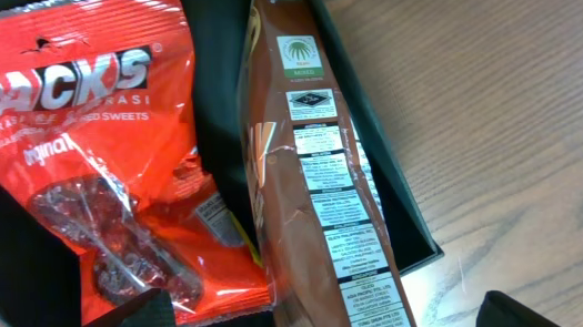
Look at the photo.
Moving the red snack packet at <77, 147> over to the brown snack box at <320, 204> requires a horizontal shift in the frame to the right.
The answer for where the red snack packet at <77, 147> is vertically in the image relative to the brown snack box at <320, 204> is up.
